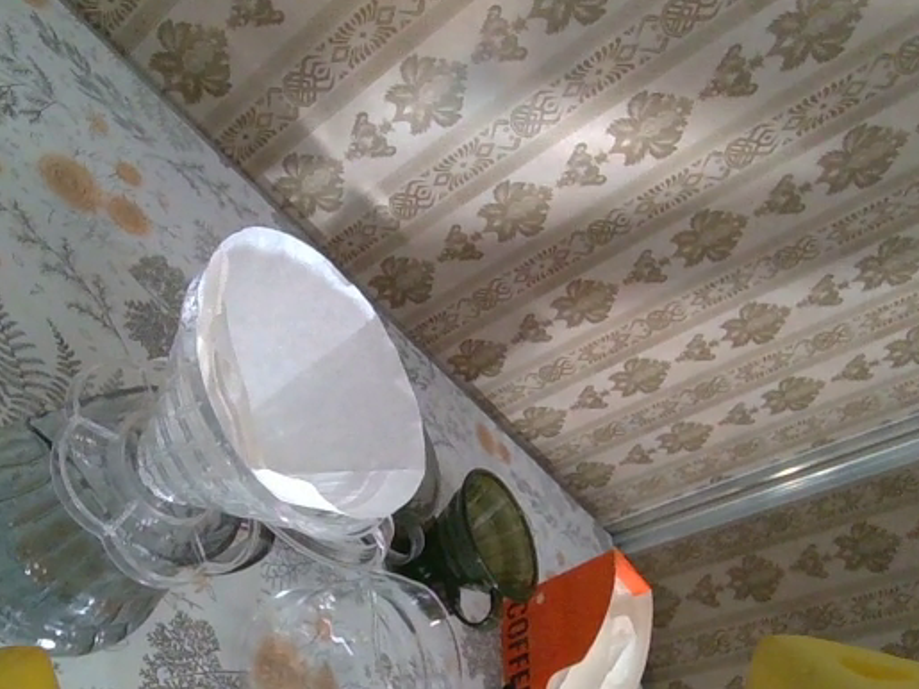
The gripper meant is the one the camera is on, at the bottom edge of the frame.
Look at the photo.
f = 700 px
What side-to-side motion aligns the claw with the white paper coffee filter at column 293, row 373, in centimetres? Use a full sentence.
The lateral move that lines the hand up with the white paper coffee filter at column 293, row 373 is 4.1 cm to the left.

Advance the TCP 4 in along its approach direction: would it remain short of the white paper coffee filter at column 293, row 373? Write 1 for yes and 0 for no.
1

